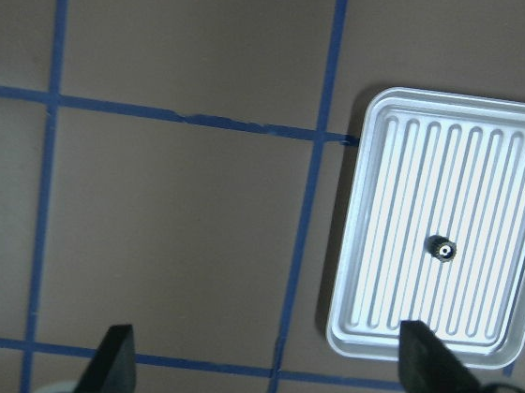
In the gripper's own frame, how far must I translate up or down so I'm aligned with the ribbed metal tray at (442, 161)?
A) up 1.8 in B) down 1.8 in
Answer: A)
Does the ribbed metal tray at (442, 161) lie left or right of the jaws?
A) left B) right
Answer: B)
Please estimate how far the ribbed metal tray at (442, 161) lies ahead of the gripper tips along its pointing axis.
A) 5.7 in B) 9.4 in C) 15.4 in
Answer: B)
